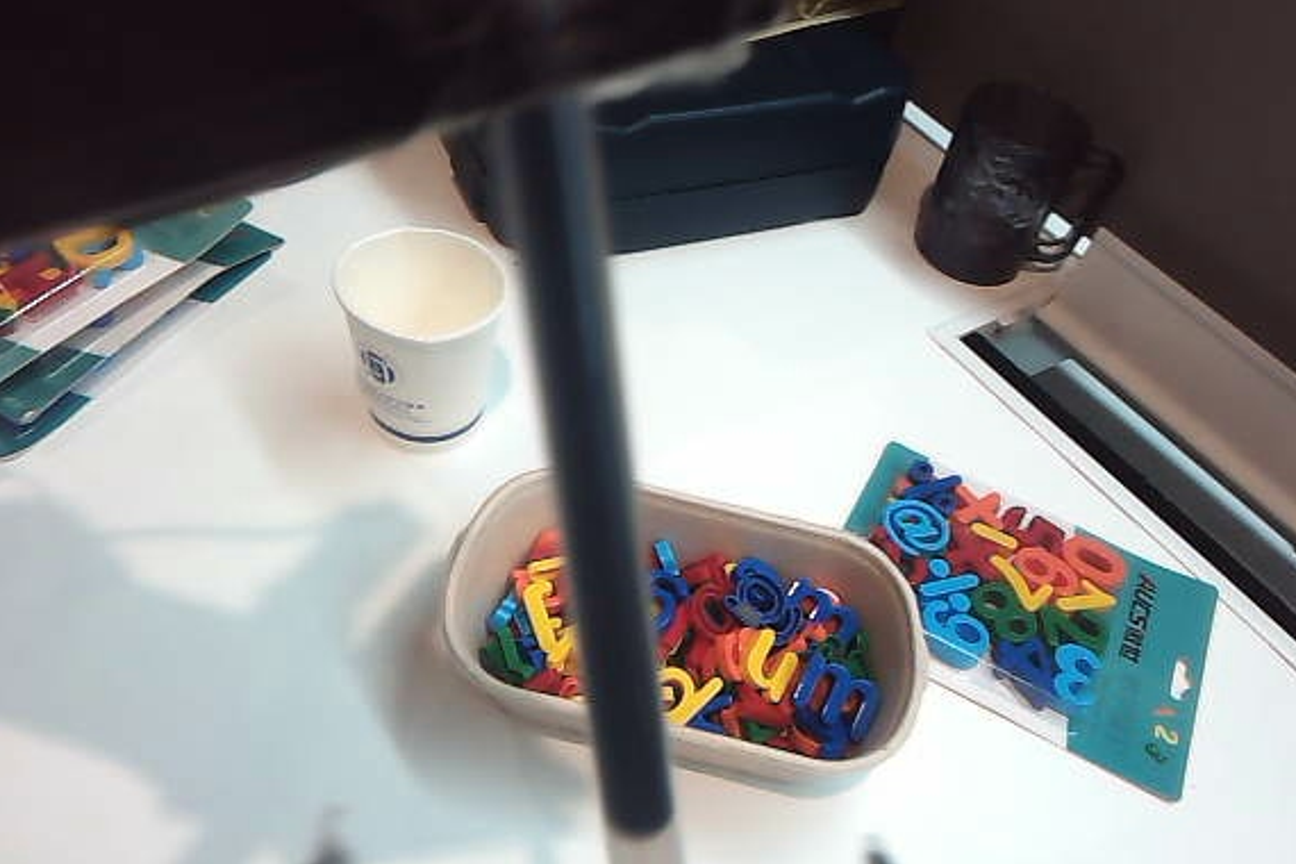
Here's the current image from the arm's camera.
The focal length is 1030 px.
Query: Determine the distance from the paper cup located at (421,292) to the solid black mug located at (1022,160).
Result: 35.1 centimeters.
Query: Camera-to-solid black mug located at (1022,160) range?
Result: 60.2 centimeters.
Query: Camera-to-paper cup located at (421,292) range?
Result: 48.6 centimeters.
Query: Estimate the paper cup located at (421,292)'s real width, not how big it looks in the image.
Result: 5.8 centimeters.
